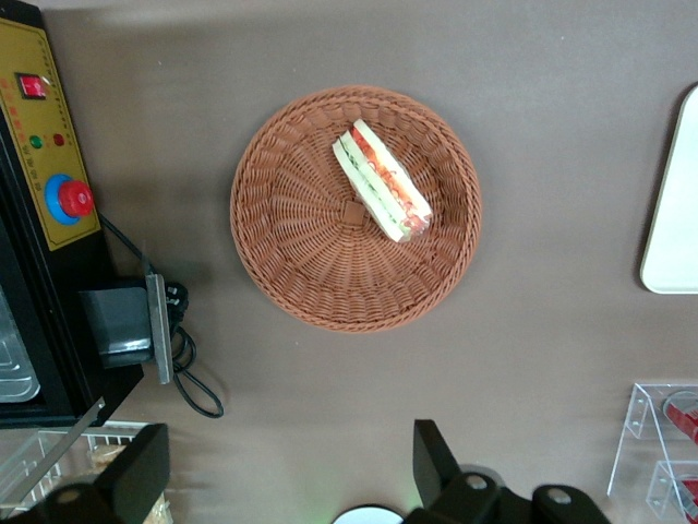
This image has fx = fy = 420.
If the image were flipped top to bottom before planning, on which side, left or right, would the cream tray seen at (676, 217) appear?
right
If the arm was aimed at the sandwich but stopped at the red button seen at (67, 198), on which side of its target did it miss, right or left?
left
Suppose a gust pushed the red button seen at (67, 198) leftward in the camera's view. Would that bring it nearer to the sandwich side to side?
no
